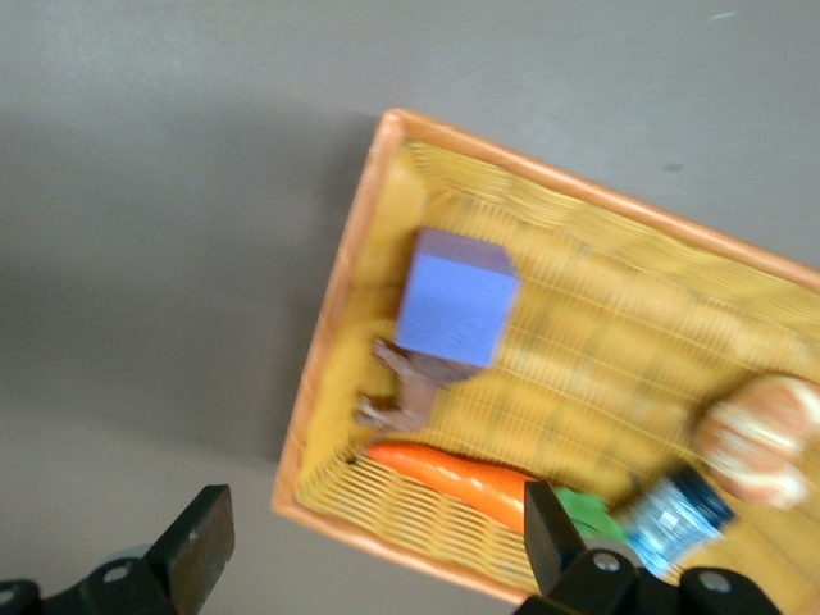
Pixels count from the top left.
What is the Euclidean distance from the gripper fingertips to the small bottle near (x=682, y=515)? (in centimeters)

28.6 centimeters

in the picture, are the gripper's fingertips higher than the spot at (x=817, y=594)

yes

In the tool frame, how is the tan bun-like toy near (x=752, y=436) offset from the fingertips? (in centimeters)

23.7 centimeters right, then 4.2 centimeters down, then 15.4 centimeters forward

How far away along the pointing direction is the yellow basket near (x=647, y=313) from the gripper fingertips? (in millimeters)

186 millimeters

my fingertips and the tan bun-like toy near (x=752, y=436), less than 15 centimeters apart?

no

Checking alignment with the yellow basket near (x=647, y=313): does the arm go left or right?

right

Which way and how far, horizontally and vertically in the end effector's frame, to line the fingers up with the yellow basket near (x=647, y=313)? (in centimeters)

17.7 centimeters right, then 3.6 centimeters up

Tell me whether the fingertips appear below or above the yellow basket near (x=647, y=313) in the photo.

below

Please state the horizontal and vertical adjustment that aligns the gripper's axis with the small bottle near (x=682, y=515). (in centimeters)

20.3 centimeters right, then 10.7 centimeters down

